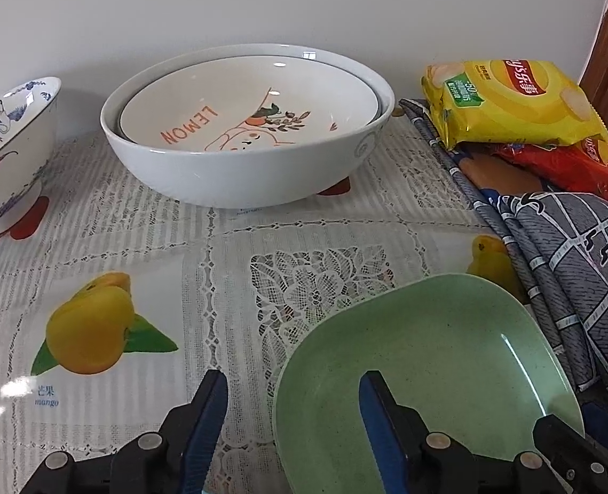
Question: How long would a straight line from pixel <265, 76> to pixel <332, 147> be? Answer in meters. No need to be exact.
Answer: About 0.16 m.

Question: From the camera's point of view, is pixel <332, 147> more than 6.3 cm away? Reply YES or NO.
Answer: YES.

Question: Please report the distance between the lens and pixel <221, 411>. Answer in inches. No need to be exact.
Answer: About 4 in.

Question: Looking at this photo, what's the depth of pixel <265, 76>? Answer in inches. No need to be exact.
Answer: About 10 in.

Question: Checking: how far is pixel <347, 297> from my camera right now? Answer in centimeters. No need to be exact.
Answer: About 17 cm.

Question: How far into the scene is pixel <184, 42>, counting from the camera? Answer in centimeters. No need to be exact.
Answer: About 26 cm.

